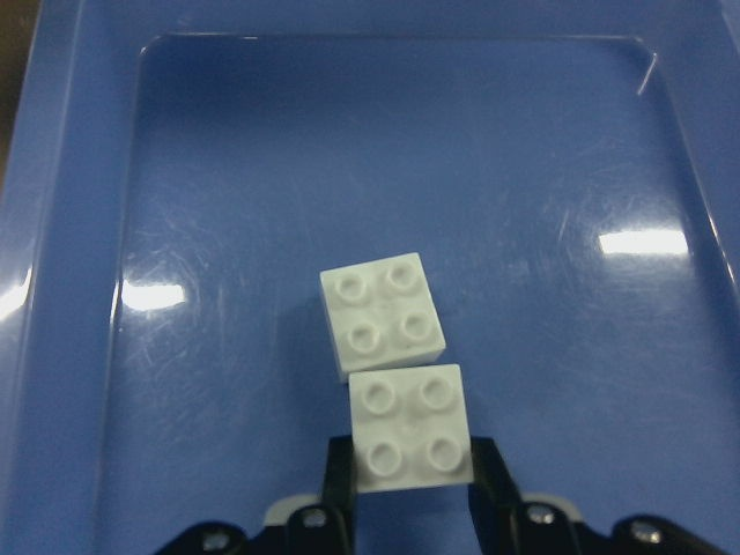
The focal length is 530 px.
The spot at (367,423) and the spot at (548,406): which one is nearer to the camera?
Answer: spot at (367,423)
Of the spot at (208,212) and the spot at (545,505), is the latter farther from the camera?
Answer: No.
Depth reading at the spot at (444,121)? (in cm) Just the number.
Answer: 21.0
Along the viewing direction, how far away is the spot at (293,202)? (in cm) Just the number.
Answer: 19.3
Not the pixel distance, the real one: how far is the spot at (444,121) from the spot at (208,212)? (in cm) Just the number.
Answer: 9.6
